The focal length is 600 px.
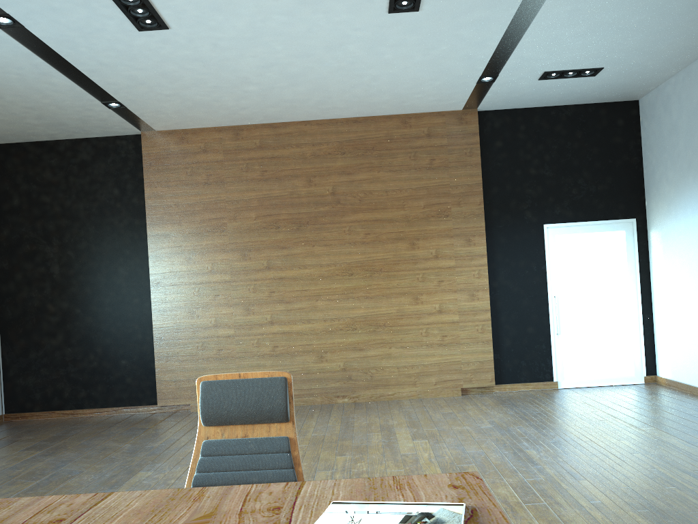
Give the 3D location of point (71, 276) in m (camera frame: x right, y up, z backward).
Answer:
(-3.70, 0.18, -8.06)

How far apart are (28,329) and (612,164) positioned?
8.05 meters

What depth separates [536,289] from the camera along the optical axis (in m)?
7.94

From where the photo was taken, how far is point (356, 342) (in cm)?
788

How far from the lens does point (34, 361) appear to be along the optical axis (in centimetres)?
807

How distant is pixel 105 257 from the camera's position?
8061 mm

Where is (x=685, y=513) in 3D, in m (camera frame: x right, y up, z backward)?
(1.98, -1.32, -3.56)

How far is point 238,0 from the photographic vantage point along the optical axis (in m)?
4.63

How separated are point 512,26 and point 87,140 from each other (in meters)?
5.63

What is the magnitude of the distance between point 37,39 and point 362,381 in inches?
203

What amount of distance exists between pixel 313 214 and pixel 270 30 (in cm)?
300

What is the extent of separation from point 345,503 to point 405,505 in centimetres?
18

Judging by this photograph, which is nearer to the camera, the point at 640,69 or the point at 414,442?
the point at 414,442

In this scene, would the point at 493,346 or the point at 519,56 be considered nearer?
the point at 519,56

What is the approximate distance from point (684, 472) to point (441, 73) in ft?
14.6

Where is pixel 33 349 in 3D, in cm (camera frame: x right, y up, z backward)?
(-422, -80, -807)

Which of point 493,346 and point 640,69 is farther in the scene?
point 493,346

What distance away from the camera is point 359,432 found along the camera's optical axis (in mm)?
6131

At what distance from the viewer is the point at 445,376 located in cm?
786

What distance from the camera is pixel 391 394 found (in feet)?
25.7

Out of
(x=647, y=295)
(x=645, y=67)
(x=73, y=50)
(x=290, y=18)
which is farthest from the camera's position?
(x=647, y=295)

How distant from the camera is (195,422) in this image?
718 centimetres

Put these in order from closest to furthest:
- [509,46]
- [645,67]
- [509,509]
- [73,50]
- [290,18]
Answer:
1. [509,509]
2. [290,18]
3. [73,50]
4. [509,46]
5. [645,67]
